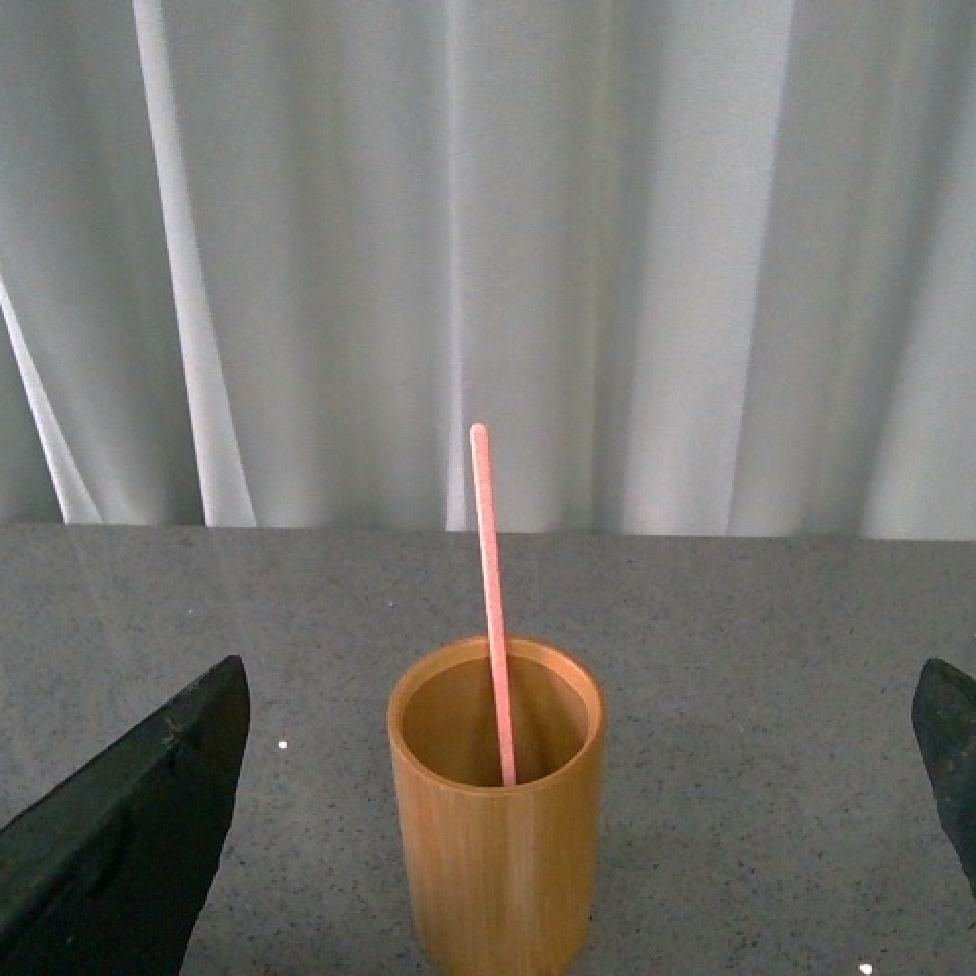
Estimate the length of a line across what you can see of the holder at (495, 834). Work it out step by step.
Physical size ≈ 7.5 cm
Edges: (399, 806), (598, 806)
Size in the image = 598 − 399 = 199 px
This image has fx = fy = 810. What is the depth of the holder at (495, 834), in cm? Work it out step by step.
Distance = focal length × physical size ÷ size in the image = 810 × 7.5 ÷ 199 = 30.5 cm
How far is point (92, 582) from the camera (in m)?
0.608
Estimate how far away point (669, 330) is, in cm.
57.1
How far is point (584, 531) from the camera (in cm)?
66.0
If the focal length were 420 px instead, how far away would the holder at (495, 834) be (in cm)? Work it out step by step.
Distance = focal length × physical size ÷ size in the image = 420 × 7.5 ÷ 199 = 15.8 cm
